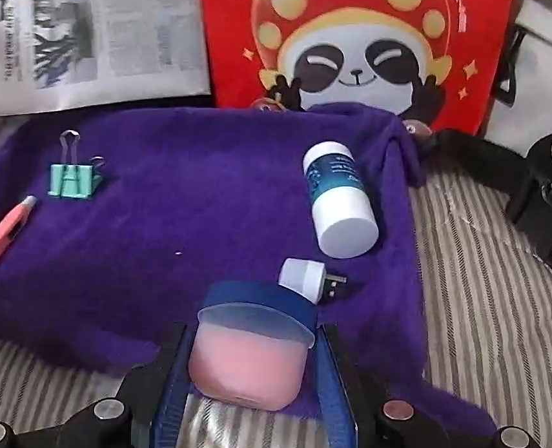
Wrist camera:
Please tell me the depth of the small pink jar near <246, 366> as seen from the camera. [inches] Answer: 4.2
Find the distance between the spot at <479, 279> and the camera. [inches] Answer: 9.1
Along the viewing direction, how far away is the spot at <456, 78>? [inches] Answer: 10.6
Is the spot at <81, 173> further away from the camera than the spot at <39, 336>? Reply YES or NO. Answer: YES.
